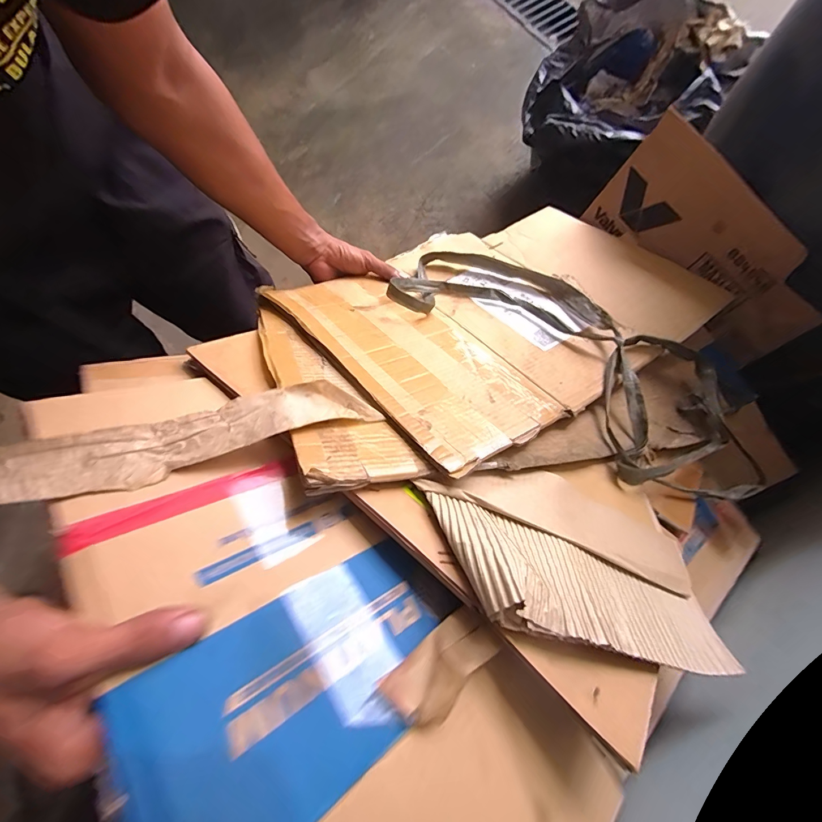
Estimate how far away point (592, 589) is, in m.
0.30
